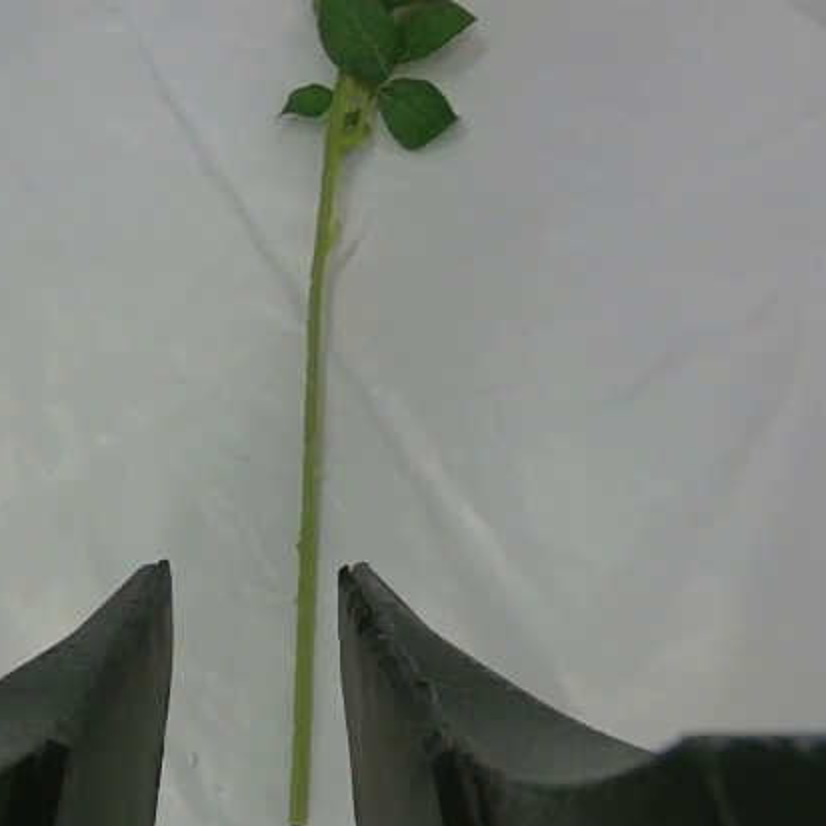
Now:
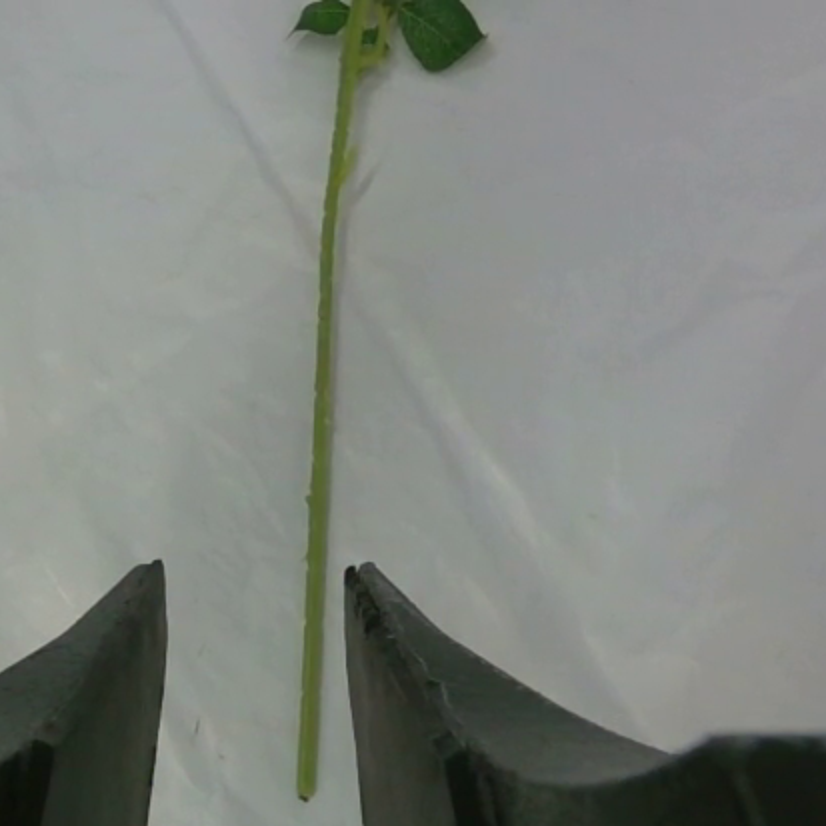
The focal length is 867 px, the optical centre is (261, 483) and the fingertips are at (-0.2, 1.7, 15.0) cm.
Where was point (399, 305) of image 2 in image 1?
[380, 364]
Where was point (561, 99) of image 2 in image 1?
[528, 174]
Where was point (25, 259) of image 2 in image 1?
[33, 323]
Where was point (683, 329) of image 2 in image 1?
[642, 385]
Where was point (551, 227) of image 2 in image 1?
[520, 291]
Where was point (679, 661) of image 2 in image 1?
[647, 694]
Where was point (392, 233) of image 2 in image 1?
[374, 298]
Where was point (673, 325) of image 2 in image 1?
[633, 381]
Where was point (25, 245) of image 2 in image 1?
[33, 310]
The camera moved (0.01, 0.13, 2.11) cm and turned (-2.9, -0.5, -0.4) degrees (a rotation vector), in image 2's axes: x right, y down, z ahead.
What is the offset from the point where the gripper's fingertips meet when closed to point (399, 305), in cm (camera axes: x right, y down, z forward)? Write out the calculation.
Match in image 1: (380, 364)
Lens distortion: small
With the camera's turn undone = (380, 364) rotated by (2.9, 0.5, 0.4) degrees = (390, 320)
Shift in y = 320 - 305 = 15 px
Pixels from centre = 320 - 483 = -163 px
Depth = (focal length * move down - pixels from centre * move ahead) / shift = (867 * 0.13 - (-163) * 2.11) / 15 = (112.71 - (-343.93)) / 15 = 456.64 / 15 = 30.4 cm
Right of the camera = (x - centre x) * depth / focal length = (399 - 261) * 30.4 / 867 = 4.8 cm
Down from the camera = (y - centre y) * depth / focal length = (305 - 483) * 30.4 / 867 = -6.2 cm
Offset = (right, down, depth) - fingertips = (4.8, -6.2, 30.4) - (-0.2, 1.7, 15.0) = (5.0, -7.9, 15.4) cm
Between the fingers? no
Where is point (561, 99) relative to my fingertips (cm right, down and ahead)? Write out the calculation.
Match in image 1: (528, 174)
Lens distortion: small
With the camera's turn undone = (528, 174) rotated by (2.9, 0.5, 0.4) degrees = (544, 125)
Shift in y = 125 - 99 = 26 px
Pixels from centre = 125 - 483 = -358 px
Depth = (focal length * move down - pixels from centre * move ahead) / shift = (867 * 0.13 - (-358) * 2.11) / 26 = (112.71 - (-755.38)) / 26 = 868.09 / 26 = 33.4 cm
Right of the camera = (x - centre x) * depth / focal length = (561 - 261) * 33.4 / 867 = 11.6 cm
Down from the camera = (y - centre y) * depth / focal length = (99 - 483) * 33.4 / 867 = -14.8 cm
Offset = (right, down, depth) - fingertips = (11.6, -14.8, 33.4) - (-0.2, 1.7, 15.0) = (11.8, -16.5, 18.4) cm
Between the fingers? no
